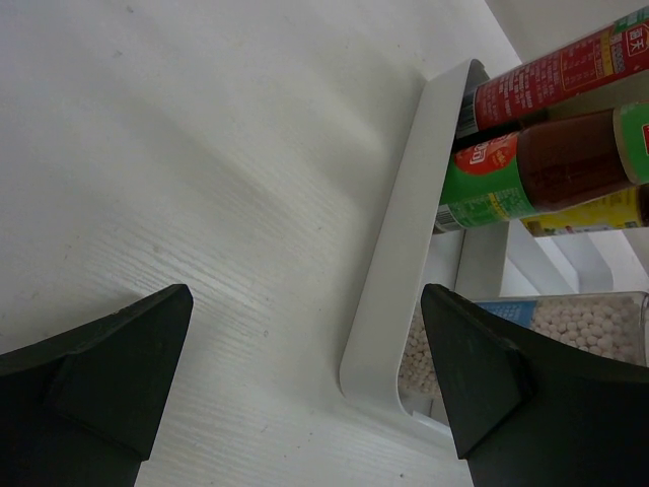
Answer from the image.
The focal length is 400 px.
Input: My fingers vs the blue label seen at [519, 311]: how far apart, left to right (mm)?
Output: It comes to 100 mm to the right.
